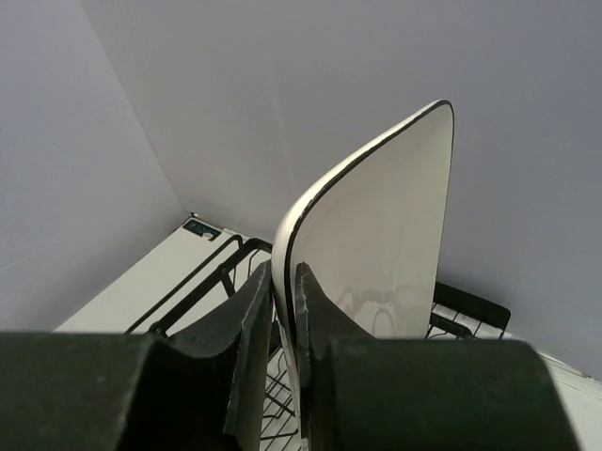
estimated depth of pixel (55,93): 640 mm
pixel (49,27) or pixel (208,219) in front: pixel (49,27)
d(pixel (292,341), pixel (384,23)): 371 mm
